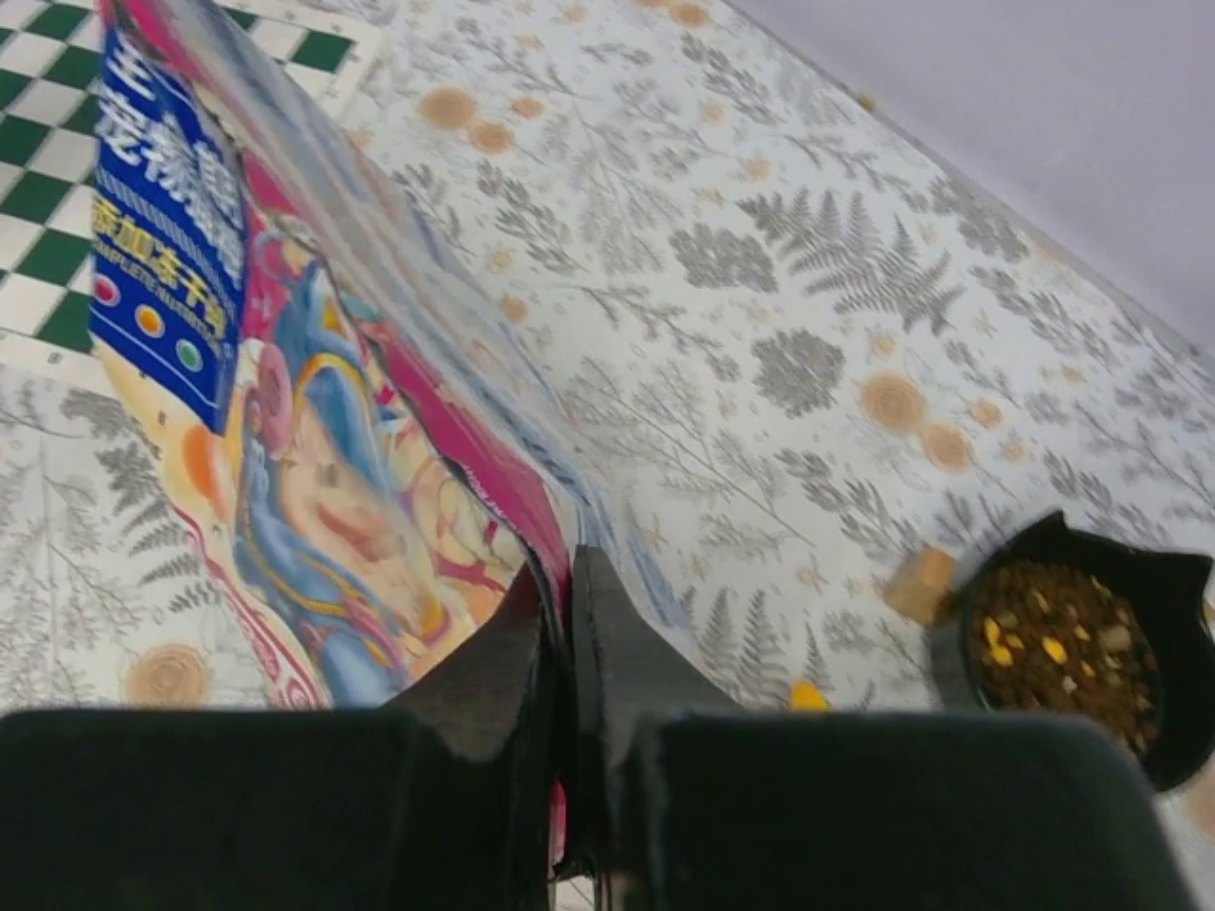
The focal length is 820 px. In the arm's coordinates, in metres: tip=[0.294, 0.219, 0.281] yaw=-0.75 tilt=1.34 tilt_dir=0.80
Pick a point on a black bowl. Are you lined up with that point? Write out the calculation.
Black bowl: at (1160, 579)
Where the gripper would land if lowered vertically: (540, 756)
Offset right in the image ≈ 0.301 m
Offset up in the image ≈ 0.075 m
Image right, in the arm's axes = (cos(yaw), sin(yaw)) = (cos(-0.75), sin(-0.75)) = (0.732, -0.682)
Image up, in the arm's axes = (-sin(yaw), cos(yaw)) = (0.682, 0.732)
Move = offset right × image right + offset up × image up = 0.301 × (0.732, -0.682) + 0.075 × (0.682, 0.732) = (0.271, -0.150) m
Goal = tip + move = (0.294, 0.219) + (0.271, -0.150) = (0.565, 0.069) m
Distance to move = √(0.271² + (-0.150)²) = 0.310 m
Lined up (within 0.02 m)? 0.310 ≥ 0.02, so no
